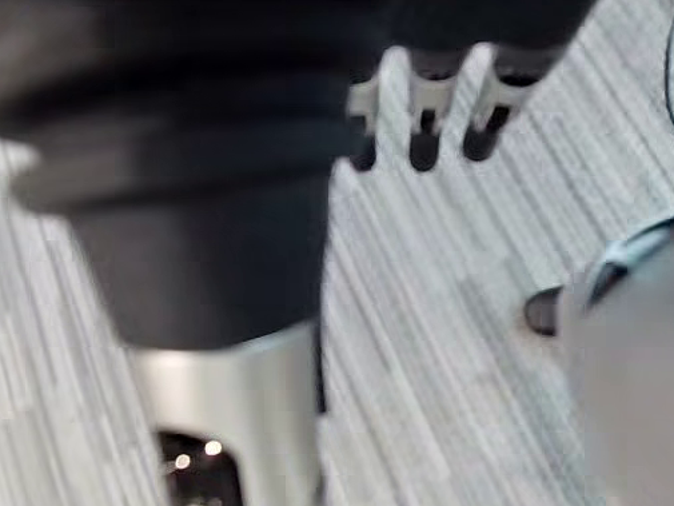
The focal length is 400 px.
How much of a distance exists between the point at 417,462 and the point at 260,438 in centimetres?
61.5

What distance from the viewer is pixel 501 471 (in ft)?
1.739

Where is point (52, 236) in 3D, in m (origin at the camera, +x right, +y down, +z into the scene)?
(-0.730, -0.041, 1.079)

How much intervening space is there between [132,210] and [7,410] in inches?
56.71

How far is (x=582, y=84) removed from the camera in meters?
0.519

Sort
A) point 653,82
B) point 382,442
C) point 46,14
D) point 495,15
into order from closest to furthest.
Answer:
point 46,14
point 495,15
point 653,82
point 382,442

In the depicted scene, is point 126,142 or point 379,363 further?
point 379,363

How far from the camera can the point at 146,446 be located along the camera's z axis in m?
0.851

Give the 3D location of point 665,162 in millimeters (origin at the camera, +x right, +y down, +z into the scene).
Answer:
(403, -112, 470)

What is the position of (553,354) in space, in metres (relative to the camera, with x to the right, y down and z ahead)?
(0.285, 0.133, 0.511)

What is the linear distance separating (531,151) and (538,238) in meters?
0.121

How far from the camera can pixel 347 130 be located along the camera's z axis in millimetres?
54

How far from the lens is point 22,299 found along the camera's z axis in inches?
44.32

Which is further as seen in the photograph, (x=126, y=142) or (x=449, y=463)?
(x=449, y=463)

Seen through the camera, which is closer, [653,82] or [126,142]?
[126,142]

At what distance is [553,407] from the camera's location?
50.7 cm

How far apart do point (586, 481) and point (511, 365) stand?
162mm

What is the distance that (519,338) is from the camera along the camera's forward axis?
53.2cm

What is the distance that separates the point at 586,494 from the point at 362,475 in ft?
1.019

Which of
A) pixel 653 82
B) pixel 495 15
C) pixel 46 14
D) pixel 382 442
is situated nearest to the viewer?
pixel 46 14

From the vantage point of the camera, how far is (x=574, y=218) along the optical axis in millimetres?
510

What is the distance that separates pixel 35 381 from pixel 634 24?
1429 mm

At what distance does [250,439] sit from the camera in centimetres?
5.3
